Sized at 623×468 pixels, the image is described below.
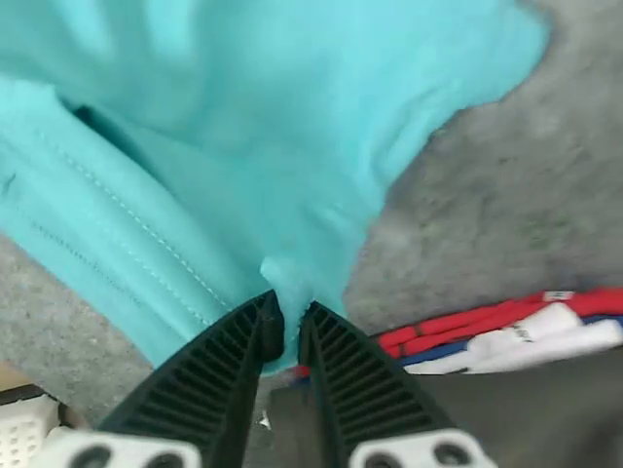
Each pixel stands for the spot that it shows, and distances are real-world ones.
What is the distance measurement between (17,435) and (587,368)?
0.948ft

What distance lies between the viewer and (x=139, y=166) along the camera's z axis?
0.180 m

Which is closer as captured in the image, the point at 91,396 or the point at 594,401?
the point at 594,401

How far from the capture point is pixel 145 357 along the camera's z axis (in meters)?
0.232

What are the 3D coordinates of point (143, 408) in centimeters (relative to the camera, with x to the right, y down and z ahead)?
(-3.3, 3.3, 8.3)

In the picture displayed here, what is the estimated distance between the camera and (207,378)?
95 mm

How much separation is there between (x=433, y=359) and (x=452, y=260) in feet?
0.163

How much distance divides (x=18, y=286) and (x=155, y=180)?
0.101 meters

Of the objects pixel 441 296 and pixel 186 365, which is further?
pixel 441 296

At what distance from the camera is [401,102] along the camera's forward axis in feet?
0.585

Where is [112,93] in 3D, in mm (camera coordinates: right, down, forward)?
(-84, -57, 177)

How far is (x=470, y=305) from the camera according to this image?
0.226 m

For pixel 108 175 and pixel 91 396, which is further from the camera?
pixel 91 396

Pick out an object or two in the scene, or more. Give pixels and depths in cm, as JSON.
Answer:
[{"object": "teal cloth", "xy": [244, 128], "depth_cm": 18.2}]

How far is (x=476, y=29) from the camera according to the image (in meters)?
0.173

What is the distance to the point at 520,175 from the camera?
20.0 centimetres

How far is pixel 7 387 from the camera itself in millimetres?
245

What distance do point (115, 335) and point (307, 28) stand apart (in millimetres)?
176
